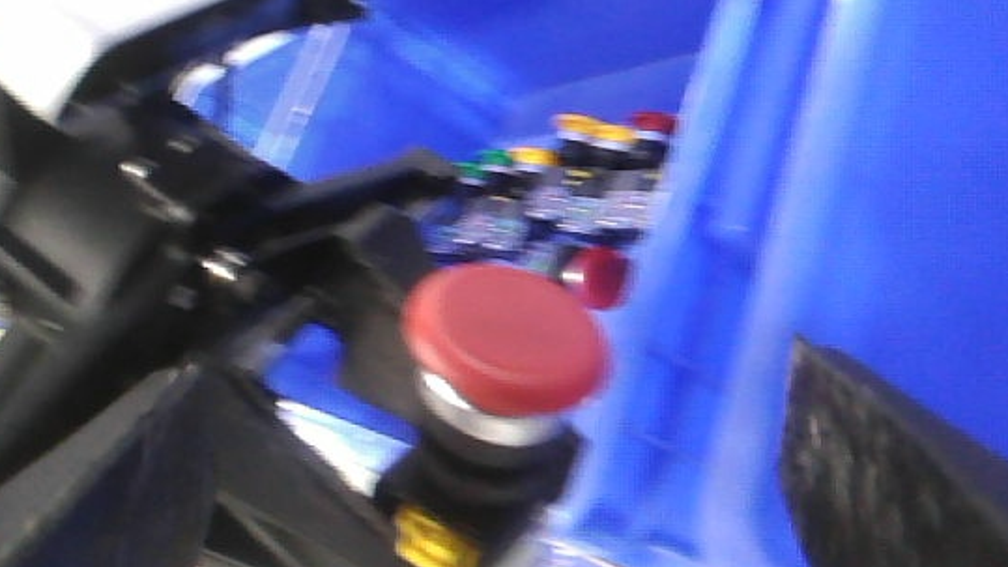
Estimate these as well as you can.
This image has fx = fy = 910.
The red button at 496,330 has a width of 0.04 m.
